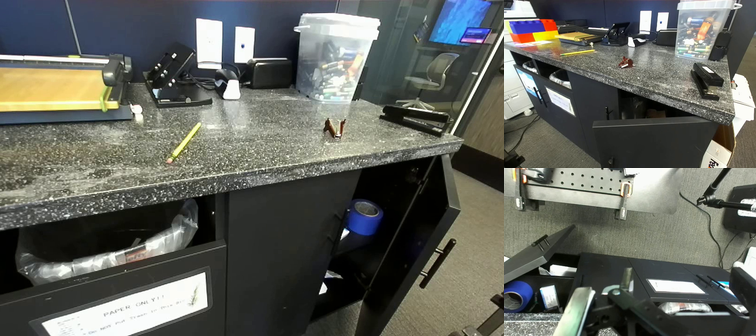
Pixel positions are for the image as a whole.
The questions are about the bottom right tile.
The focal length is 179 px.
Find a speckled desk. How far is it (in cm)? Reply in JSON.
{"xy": [521, 330], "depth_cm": 42.6}
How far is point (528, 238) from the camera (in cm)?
113.6
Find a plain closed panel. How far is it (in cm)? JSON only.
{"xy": [604, 268], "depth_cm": 94.5}
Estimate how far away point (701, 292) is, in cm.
84.9
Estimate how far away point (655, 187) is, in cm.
55.0
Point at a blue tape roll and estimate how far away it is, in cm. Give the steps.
Pixel: (521, 290)
Opposite edges: (504, 287), (524, 307)
Apparent size = √((524 - 504)² + (307 - 287)²) = 28 px
Real size ≈ 11.0 cm
Distance = focal length × real size / apparent size = 179 × 11.0 / 28 = 70.3 cm
